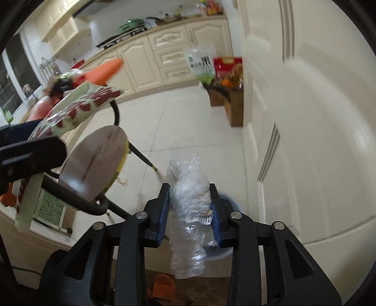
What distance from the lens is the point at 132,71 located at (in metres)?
1.408

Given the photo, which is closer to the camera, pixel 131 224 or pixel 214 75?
pixel 131 224

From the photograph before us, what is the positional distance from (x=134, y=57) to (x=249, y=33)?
4.584 ft

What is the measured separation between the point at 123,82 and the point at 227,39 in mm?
1279

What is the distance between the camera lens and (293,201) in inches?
7.17

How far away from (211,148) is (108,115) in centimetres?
146.4

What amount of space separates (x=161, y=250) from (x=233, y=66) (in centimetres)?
130.3

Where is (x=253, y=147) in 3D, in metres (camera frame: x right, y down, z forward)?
(0.280, -0.012, 0.562)

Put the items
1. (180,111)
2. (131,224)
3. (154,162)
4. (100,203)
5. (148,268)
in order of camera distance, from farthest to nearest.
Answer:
(180,111) > (154,162) > (148,268) > (100,203) > (131,224)

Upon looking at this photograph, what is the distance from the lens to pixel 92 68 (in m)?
1.311

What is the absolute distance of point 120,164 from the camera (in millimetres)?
389

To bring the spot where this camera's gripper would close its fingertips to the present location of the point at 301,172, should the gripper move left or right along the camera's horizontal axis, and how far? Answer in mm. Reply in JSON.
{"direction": "right", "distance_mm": 164}

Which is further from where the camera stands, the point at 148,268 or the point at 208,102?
the point at 208,102

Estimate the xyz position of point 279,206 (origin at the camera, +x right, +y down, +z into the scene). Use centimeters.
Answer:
(20.7, 12.5, 26.0)

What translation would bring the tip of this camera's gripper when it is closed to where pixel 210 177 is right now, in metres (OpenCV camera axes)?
(0.134, 0.116, 0.677)

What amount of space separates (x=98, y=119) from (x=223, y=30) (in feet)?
6.024

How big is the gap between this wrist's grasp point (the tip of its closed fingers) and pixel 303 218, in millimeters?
177

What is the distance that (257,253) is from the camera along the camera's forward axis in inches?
1.85

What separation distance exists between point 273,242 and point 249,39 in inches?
19.61

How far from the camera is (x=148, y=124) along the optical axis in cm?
126.2

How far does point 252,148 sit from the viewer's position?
59.1 centimetres

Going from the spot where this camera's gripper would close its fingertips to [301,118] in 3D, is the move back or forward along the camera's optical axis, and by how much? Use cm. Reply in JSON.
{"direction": "forward", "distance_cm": 2.1}

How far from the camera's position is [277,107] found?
242 mm

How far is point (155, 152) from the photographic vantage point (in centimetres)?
102.9

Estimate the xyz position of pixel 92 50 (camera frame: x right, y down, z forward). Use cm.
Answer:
(-147.7, -157.1, 148.8)

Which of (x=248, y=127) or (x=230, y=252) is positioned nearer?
(x=230, y=252)

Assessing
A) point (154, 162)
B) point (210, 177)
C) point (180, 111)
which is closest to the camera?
point (210, 177)
